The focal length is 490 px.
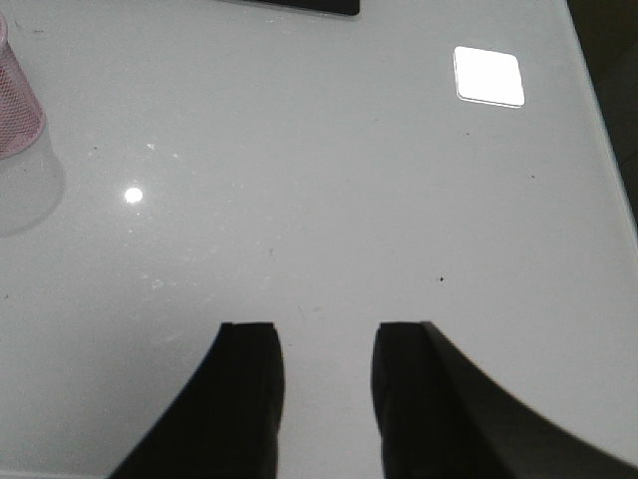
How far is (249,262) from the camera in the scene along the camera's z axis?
40.9cm

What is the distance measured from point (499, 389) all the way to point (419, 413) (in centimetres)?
1.4

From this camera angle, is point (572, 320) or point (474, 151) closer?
point (572, 320)

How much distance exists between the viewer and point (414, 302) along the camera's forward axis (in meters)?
0.414

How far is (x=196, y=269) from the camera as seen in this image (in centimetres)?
39.9

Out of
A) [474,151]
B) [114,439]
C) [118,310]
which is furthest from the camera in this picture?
[474,151]

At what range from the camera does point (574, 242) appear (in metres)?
0.466

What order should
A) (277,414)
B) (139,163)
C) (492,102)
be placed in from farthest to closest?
1. (492,102)
2. (139,163)
3. (277,414)

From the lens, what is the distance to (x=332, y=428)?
35.8 cm

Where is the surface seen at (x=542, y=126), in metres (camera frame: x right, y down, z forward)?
(0.244, -0.109, 0.533)

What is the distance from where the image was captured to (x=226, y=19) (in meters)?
0.538

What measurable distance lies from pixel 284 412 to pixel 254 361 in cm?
28.6

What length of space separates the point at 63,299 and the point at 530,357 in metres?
0.372

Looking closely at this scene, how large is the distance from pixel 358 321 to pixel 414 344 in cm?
30.0

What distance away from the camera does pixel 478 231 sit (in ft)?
1.500

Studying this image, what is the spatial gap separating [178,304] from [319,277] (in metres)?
0.115

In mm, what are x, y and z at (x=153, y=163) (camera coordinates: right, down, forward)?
(-146, -58, 440)

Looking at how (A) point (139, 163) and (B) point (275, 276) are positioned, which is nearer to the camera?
(B) point (275, 276)

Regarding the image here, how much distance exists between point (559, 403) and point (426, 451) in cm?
37.5

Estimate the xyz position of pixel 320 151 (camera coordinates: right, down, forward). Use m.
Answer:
(0.004, -0.074, 0.474)

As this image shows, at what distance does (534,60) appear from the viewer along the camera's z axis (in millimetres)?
581

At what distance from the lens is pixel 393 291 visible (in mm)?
415

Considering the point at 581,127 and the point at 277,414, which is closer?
the point at 277,414
